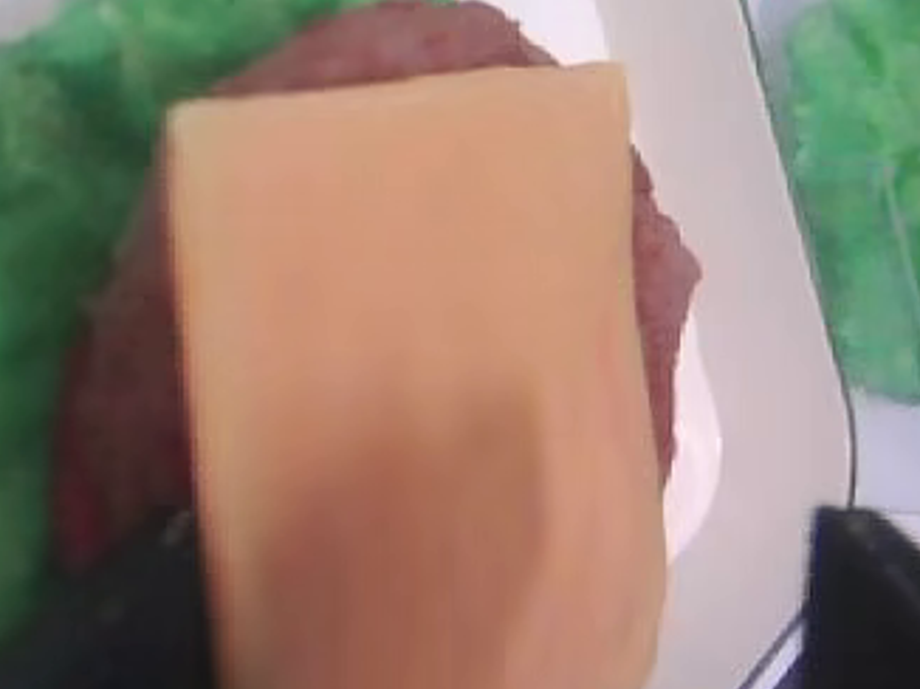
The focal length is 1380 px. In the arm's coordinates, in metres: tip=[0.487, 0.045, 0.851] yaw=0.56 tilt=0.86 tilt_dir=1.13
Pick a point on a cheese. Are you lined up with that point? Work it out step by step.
Cheese: pixel (427, 456)
Where the gripper would land if lowered vertically: (463, 548)
Offset right in the picture ≈ -0.005 m
Offset up in the picture ≈ 0.009 m
Picture right, in the arm's axes = (cos(yaw), sin(yaw)) = (cos(0.56), sin(0.56)) = (0.847, 0.531)
Picture up, in the arm's axes = (-sin(yaw), cos(yaw)) = (-0.531, 0.847)
Move = offset right × picture right + offset up × picture up = -0.005 × (0.847, 0.531) + 0.009 × (-0.531, 0.847) = (-0.009, 0.005) m
New position = tip + move = (0.487, 0.045) + (-0.009, 0.005) = (0.478, 0.050) m
Length of the move = √((-0.009)² + 0.005²) = 0.010 m
Lined up (within 0.02 m)? 0.010 < 0.02, so yes
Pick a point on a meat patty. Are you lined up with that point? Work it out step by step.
Meat patty: pixel (119, 441)
Where the gripper would land if lowered vertically: (463, 548)
Offset right in the picture ≈ -0.020 m
Offset up in the picture ≈ 0.009 m
Picture right, in the arm's axes = (cos(yaw), sin(yaw)) = (cos(0.56), sin(0.56)) = (0.847, 0.531)
Picture up, in the arm's axes = (-sin(yaw), cos(yaw)) = (-0.531, 0.847)
Move = offset right × picture right + offset up × picture up = -0.020 × (0.847, 0.531) + 0.009 × (-0.531, 0.847) = (-0.022, -0.003) m
New position = tip + move = (0.487, 0.045) + (-0.022, -0.003) = (0.465, 0.042) m
Length of the move = √((-0.022)² + (-0.003)²) = 0.022 m
Lined up (within 0.02 m)? 0.022 ≥ 0.02, so no
